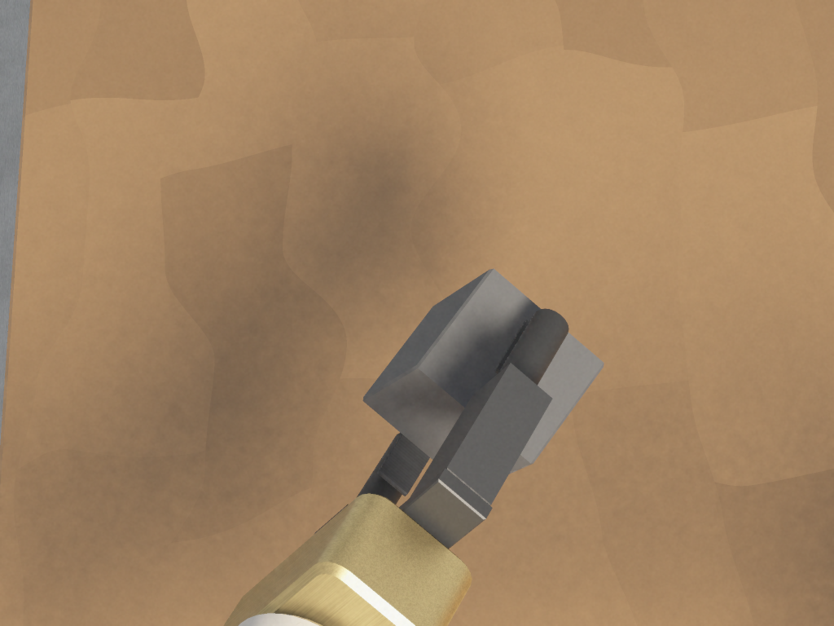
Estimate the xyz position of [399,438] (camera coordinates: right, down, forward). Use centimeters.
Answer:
(-0.6, 4.3, 91.3)

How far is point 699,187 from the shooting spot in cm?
113.1

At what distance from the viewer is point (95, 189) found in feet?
3.90

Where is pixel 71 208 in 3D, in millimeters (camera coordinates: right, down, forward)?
(-153, -46, 1184)

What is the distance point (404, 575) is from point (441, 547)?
0.02 metres

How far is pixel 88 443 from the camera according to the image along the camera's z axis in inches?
43.30

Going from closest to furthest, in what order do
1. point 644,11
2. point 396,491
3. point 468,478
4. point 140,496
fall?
point 468,478
point 396,491
point 140,496
point 644,11

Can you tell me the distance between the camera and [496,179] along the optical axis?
3.783 feet

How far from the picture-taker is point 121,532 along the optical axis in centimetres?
106.9

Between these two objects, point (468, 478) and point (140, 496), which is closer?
point (468, 478)

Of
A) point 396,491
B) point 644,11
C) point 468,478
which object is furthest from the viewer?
point 644,11

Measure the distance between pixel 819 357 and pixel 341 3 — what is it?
30.5 cm

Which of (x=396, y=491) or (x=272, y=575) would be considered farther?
(x=396, y=491)

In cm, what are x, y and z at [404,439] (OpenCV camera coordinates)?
(-0.4, 4.3, 91.3)

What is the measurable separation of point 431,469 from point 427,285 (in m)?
0.32

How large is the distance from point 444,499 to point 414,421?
0.12m

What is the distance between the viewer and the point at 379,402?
0.90 meters

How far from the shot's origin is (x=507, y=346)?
870mm

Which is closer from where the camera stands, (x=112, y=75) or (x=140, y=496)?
(x=140, y=496)

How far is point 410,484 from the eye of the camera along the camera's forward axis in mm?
904

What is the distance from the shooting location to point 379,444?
1.07 m

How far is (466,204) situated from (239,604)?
1.142 ft

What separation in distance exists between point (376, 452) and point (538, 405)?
26.2cm
